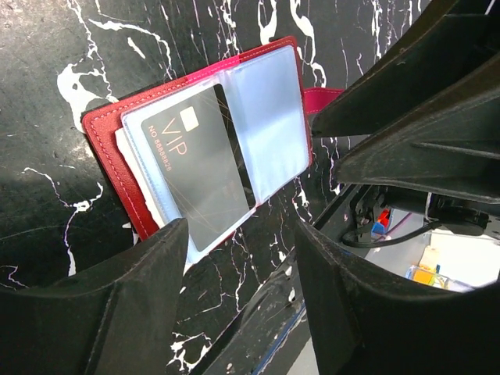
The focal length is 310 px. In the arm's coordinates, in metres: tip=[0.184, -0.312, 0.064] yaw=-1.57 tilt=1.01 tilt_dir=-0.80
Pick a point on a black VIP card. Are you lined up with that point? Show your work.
Black VIP card: at (191, 136)
Where the gripper would land if it went straight down: (191, 211)
Error right in the picture ≈ 0.001 m
Error up in the picture ≈ 0.042 m
Picture right, in the arm's axes = (cos(yaw), sin(yaw)) = (cos(-1.57), sin(-1.57)) = (0.001, -1.000)
Picture up, in the arm's axes = (-sin(yaw), cos(yaw)) = (1.000, 0.001)
Move = error right · picture right + error up · picture up = 0.001 · (0.001, -1.000) + 0.042 · (1.000, 0.001) = (0.042, -0.001) m
New position = tip + move = (0.184, -0.312) + (0.042, -0.001) = (0.226, -0.313) m
Length of the move = √(0.042² + (-0.001)²) = 0.042 m
Lined up (within 0.02 m)? 0.042 ≥ 0.02, so no
